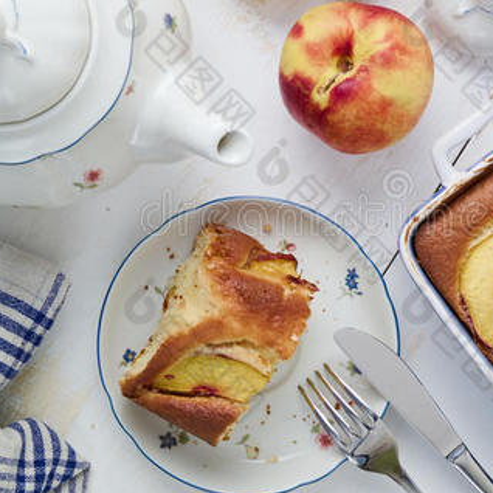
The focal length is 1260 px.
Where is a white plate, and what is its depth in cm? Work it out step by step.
Position in the image: (276, 408)
Edge pixels: (196, 486), (301, 206)
Apparent size = √((301 - 196)² + (486 - 206)²) = 299 px
Real size ≈ 16.7 cm
Distance from the camera = focal length · real size / apparent size = 1260 · 16.7 / 299 = 70.4 cm
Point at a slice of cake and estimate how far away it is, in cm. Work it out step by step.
Position in the image: (220, 334)
Edge pixels: (169, 420), (268, 251)
Apparent size = √((268 - 169)² + (420 - 251)²) = 196 px
Real size ≈ 10.4 cm
Distance from the camera = focal length · real size / apparent size = 1260 · 10.4 / 196 = 66.9 cm
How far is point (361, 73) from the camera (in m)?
0.65
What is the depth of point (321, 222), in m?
0.70
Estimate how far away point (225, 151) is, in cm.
56.9
